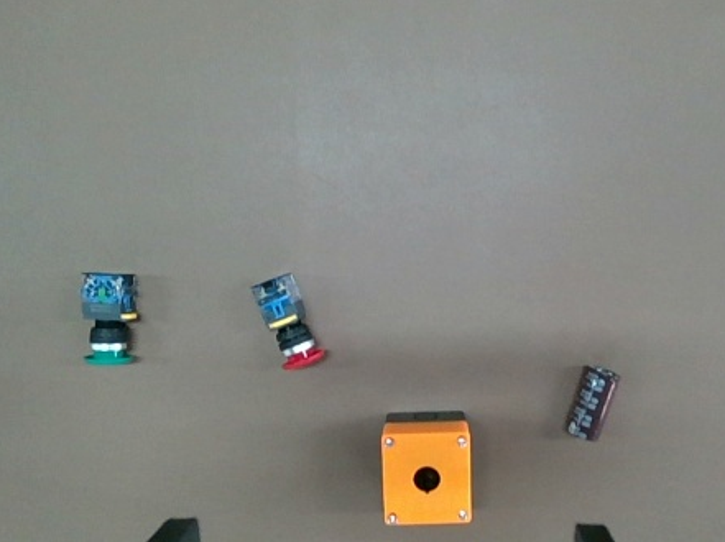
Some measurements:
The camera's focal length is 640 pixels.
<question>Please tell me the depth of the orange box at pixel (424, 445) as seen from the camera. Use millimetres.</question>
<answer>516 millimetres or so.</answer>
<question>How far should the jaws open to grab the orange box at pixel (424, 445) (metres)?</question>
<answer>Best guess: 0.071 metres.</answer>
